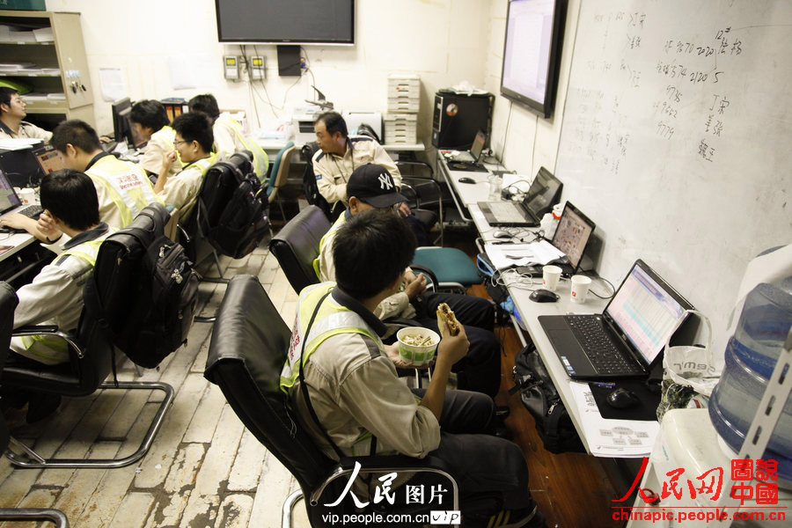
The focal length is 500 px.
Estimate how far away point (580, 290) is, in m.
2.072
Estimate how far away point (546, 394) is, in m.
1.738
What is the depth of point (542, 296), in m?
2.086
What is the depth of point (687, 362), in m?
1.407
